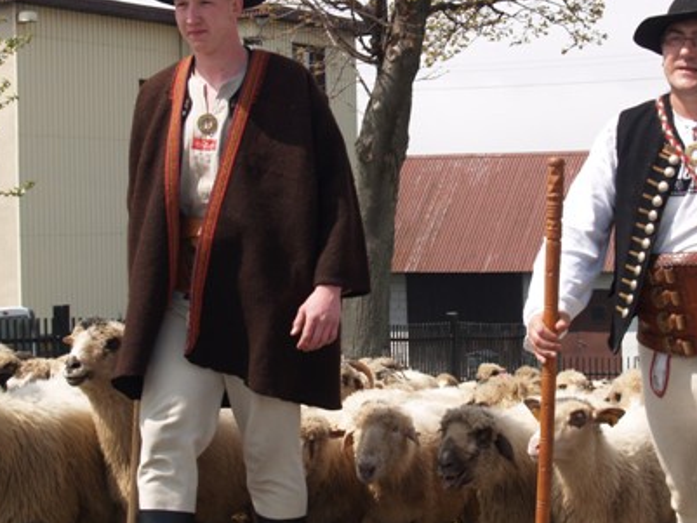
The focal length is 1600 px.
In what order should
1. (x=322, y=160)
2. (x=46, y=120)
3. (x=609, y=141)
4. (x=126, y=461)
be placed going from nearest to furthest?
(x=609, y=141), (x=322, y=160), (x=126, y=461), (x=46, y=120)

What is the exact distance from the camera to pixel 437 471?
8414 millimetres

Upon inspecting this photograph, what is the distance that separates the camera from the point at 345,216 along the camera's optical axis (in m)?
6.63

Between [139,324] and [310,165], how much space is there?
96 cm

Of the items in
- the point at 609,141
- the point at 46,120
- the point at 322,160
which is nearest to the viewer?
the point at 609,141

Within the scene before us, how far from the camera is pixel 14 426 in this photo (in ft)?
27.3

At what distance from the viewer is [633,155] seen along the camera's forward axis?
553 centimetres

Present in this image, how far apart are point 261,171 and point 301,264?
0.43 meters

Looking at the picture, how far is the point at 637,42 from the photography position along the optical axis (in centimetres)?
561

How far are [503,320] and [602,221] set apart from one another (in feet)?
131

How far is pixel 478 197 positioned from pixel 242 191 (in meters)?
41.2

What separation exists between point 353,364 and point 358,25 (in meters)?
7.70

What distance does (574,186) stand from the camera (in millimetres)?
5667

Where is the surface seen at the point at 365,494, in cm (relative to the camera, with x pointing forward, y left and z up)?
(876, -10, -128)

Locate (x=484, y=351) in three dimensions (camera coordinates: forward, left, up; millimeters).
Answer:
(24915, -2122, -1416)

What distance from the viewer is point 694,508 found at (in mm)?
5489

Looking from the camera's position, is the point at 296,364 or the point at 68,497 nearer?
the point at 296,364

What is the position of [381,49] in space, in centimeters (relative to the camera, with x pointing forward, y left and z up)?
(1903, -39, 252)

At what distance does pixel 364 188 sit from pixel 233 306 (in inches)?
500

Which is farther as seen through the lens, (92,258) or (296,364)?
(92,258)

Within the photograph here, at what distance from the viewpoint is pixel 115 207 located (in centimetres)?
3636

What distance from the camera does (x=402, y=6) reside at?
1865 centimetres

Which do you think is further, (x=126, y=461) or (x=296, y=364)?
(x=126, y=461)
